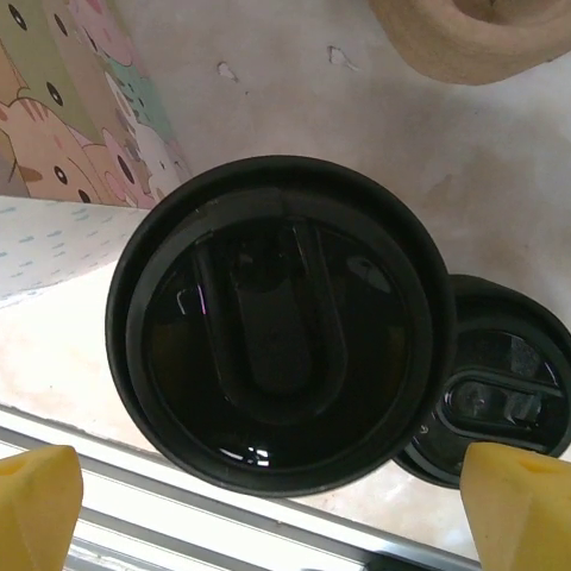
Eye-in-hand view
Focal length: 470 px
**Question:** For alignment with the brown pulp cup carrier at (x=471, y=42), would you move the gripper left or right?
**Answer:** right

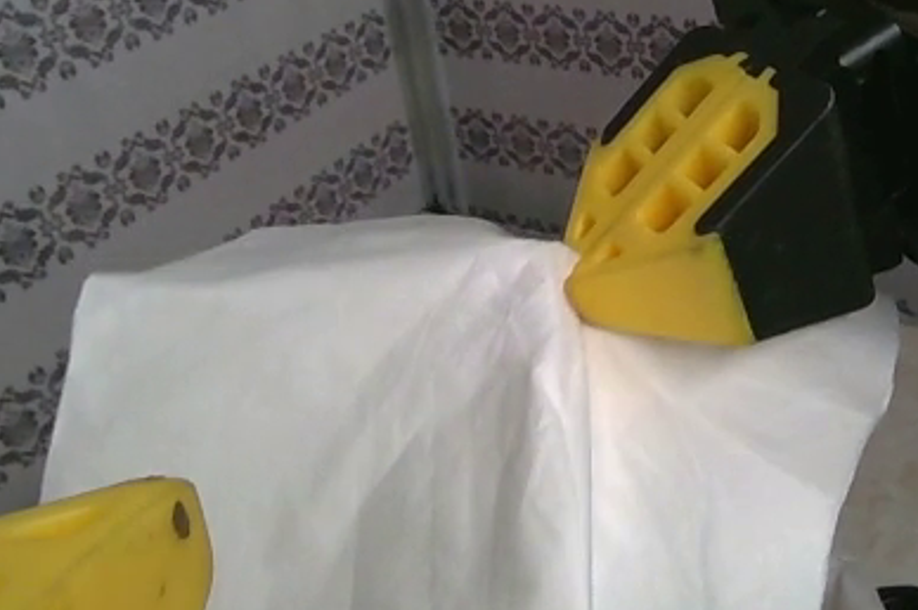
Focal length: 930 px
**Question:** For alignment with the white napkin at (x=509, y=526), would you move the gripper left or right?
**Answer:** left

